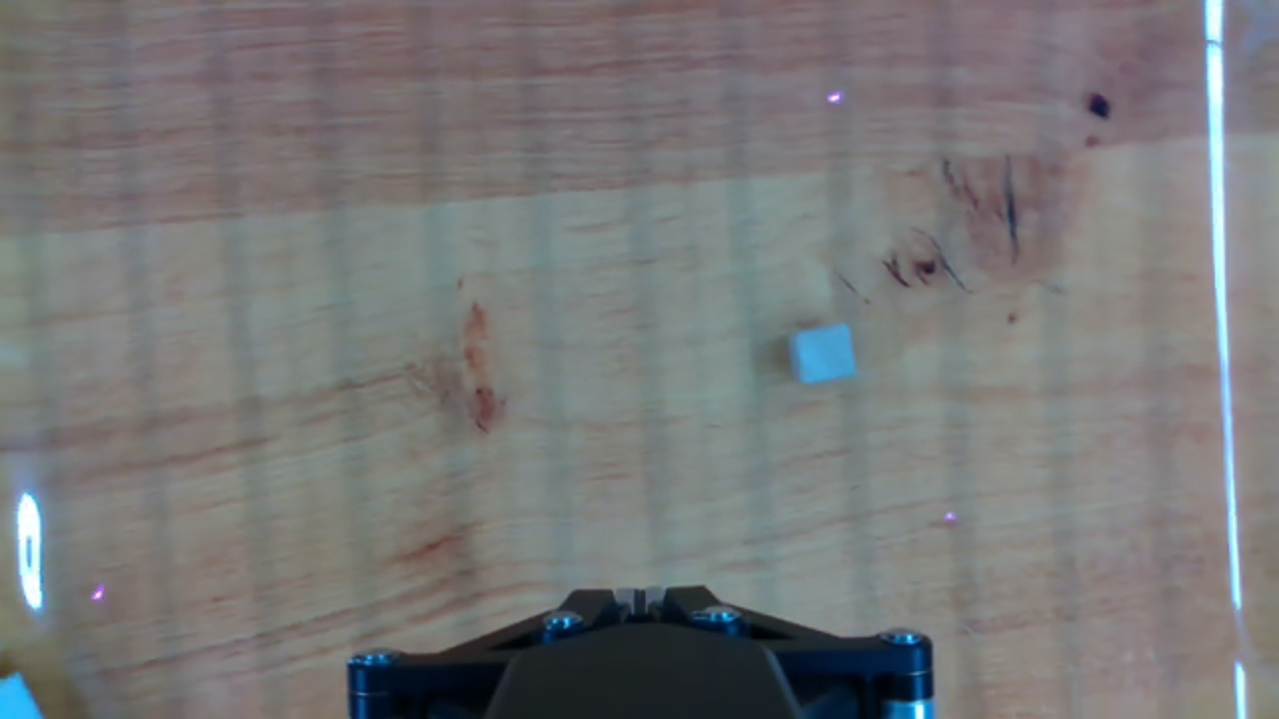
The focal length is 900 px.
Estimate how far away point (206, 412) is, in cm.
36.2
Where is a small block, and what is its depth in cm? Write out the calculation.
Location: (824, 360)
Edges: (792, 359), (852, 349)
Size in pixels = √((852 − 792)² + (359 − 349)²) = 61 px
True size ≈ 2.3 cm
Distance = focal length × true size / size in pixels = 900 × 2.3 / 61 = 33.9 cm
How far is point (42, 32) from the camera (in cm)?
35.4
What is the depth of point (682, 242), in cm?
35.8
